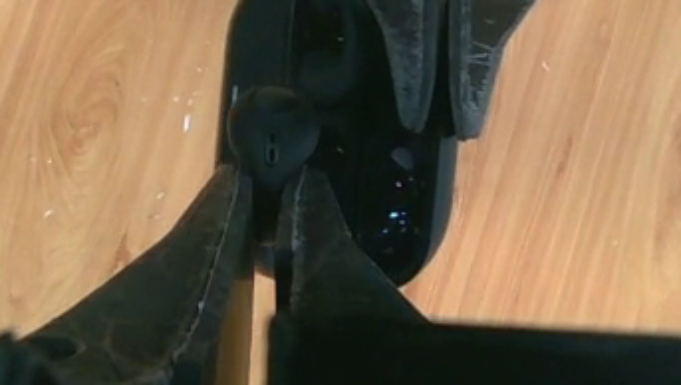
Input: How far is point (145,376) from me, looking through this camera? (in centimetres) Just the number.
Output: 6
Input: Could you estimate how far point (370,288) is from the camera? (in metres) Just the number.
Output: 0.09
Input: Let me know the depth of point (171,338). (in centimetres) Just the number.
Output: 8
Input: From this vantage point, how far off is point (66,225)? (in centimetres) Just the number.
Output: 41
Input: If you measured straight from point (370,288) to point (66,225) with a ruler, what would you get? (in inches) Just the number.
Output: 13
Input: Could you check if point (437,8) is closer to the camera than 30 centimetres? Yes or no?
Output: Yes
